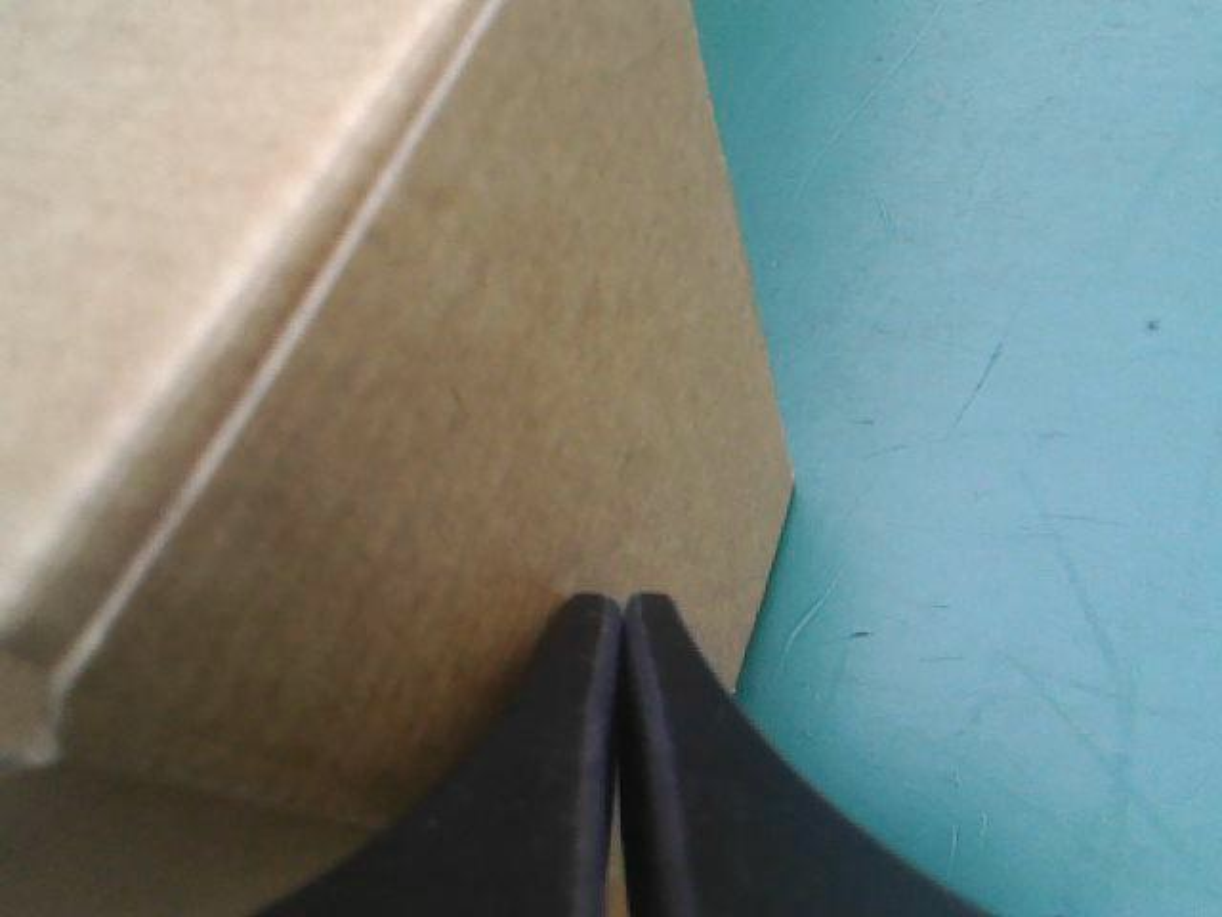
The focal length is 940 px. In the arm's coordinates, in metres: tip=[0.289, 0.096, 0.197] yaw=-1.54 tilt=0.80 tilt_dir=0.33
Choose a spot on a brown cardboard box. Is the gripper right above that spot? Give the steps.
Brown cardboard box: pixel (384, 363)
Spot straight below the gripper: (753, 731)
Gap right in the picture ≈ -0.004 m
Gap up in the picture ≈ 0.016 m
Picture right, in the arm's axes = (cos(yaw), sin(yaw)) = (cos(-1.54), sin(-1.54)) = (0.031, -1.000)
Picture up, in the arm's axes = (-sin(yaw), cos(yaw)) = (1.000, 0.031)
Move = gap right × picture right + gap up × picture up = -0.004 × (0.031, -1.000) + 0.016 × (1.000, 0.031) = (0.016, 0.004) m
Target = tip + move = (0.289, 0.096) + (0.016, 0.004) = (0.305, 0.100) m
Distance to move = √(0.016² + 0.004²) = 0.016 m
Lined up (within 0.02 m)? 0.016 < 0.02, so yes
